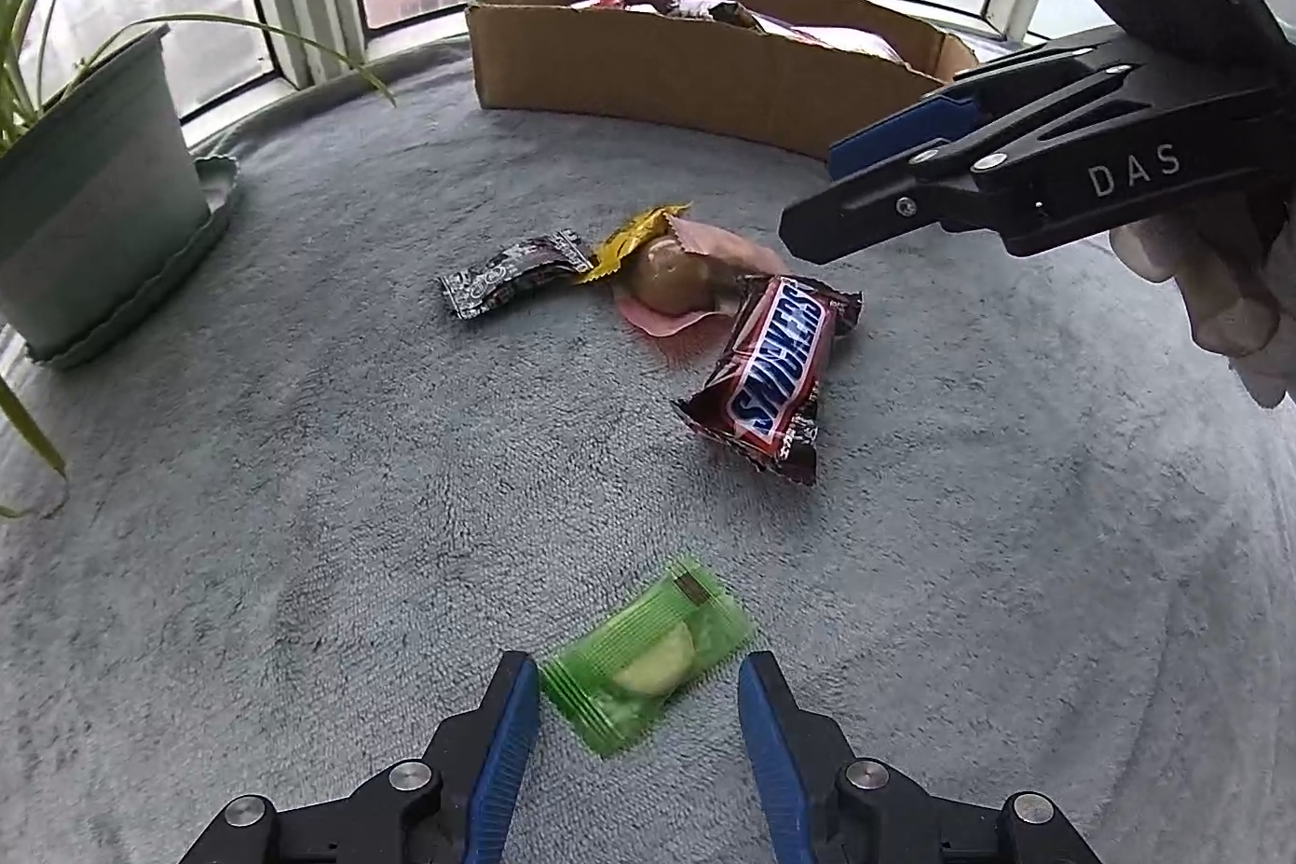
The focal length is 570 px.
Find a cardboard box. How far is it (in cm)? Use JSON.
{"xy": [714, 77], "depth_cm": 19.5}
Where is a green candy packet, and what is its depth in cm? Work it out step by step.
Pixel: (615, 679)
Edges: (567, 719), (727, 595)
Span in the image = sqrt((727 - 567)**2 + (719 - 595)**2) = 202 px
Physical span ~ 4.7 cm
Distance from the camera = focal length * physical span / span in the image = 570 * 4.7 / 202 = 13.3 cm
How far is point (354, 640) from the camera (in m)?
0.125
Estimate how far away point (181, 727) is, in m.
0.110
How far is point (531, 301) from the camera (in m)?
0.171
